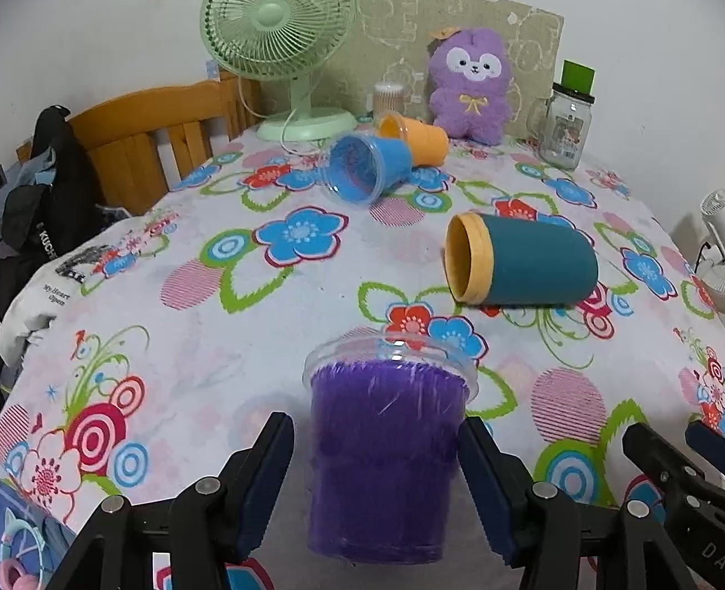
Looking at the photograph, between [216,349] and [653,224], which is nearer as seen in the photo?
[216,349]

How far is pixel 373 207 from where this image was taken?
0.335 m

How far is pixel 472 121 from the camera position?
1.602 ft

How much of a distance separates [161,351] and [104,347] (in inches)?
2.34

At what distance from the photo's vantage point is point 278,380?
19.4 cm

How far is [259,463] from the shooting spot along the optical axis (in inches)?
3.23

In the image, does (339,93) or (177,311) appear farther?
(339,93)

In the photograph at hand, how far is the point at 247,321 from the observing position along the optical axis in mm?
228

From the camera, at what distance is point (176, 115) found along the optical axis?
60.2cm

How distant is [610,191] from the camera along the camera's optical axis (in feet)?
1.422

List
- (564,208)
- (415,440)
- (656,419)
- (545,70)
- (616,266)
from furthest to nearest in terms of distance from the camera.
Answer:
(545,70), (564,208), (616,266), (656,419), (415,440)

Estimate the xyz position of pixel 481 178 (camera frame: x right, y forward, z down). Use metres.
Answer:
(0.151, 0.404, -0.152)

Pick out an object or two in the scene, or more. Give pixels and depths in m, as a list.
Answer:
- green lid (578, 78): 0.370 m
- orange cup (416, 138): 0.363 m
- purple plush toy (471, 90): 0.461 m
- green fan (279, 43): 0.365 m
- blue cup (366, 165): 0.353 m
- wooden chair (146, 112): 0.593 m

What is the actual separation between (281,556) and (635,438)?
18.1 cm

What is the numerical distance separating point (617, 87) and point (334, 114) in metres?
0.569

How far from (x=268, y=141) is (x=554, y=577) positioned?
0.594m

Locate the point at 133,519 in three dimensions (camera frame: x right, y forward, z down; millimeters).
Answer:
(-58, 57, 53)

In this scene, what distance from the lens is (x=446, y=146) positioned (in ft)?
1.294
